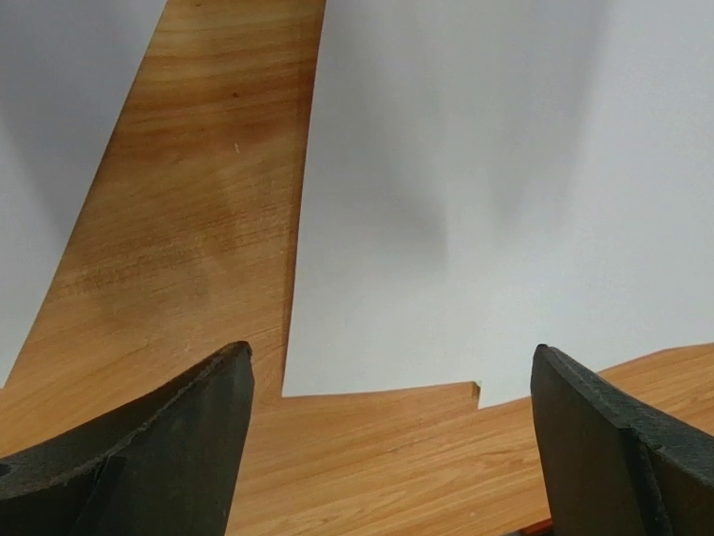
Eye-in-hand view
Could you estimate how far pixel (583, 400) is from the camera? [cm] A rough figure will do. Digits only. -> 11
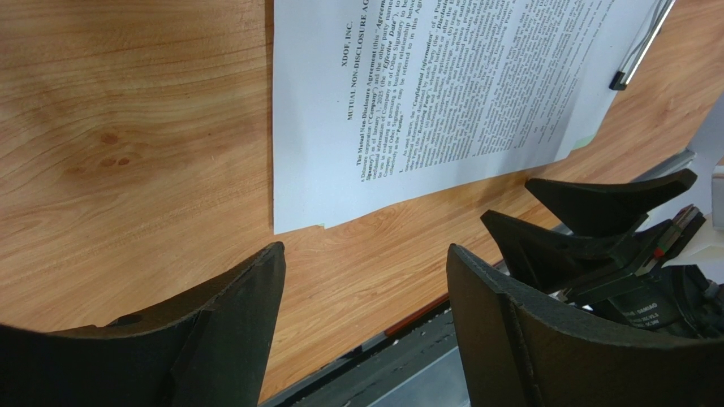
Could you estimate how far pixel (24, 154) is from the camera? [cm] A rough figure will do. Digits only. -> 13
